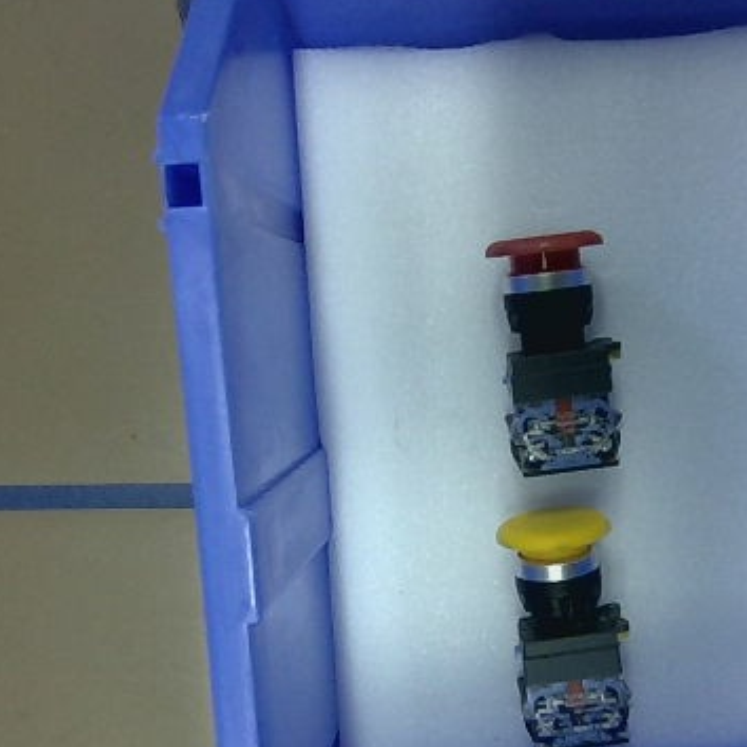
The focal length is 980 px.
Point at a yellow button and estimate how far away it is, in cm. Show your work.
Location: (547, 537)
Edges: (499, 539), (606, 532)
Size in pixels = √((606 − 499)² + (539 − 532)²) = 107 px
Actual size ≈ 3.6 cm
Distance from the camera = focal length × actual size ÷ size in pixels = 980 × 3.6 ÷ 107 = 33.0 cm
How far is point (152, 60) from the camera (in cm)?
36.1
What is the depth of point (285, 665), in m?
0.289
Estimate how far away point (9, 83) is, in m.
0.363
